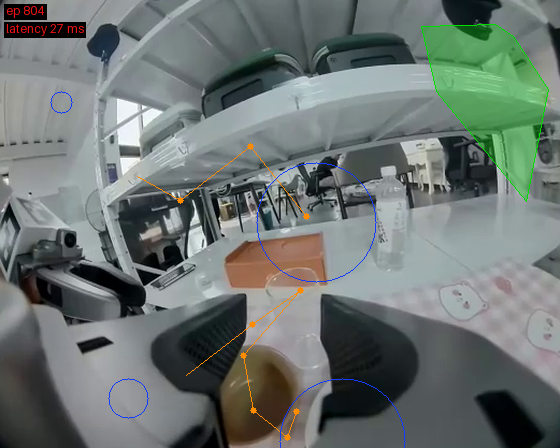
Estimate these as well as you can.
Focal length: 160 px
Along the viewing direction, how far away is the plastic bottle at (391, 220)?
28.2 centimeters
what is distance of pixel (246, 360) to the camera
16.2 centimeters
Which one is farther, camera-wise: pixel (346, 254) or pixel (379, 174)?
Pixel (379, 174)
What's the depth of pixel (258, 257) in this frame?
39.2 centimeters
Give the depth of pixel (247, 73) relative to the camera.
31.2 centimeters
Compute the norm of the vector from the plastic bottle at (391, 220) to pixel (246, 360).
33.4 centimeters
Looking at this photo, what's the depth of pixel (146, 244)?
70.7 centimeters
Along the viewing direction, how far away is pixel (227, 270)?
39.3 centimeters
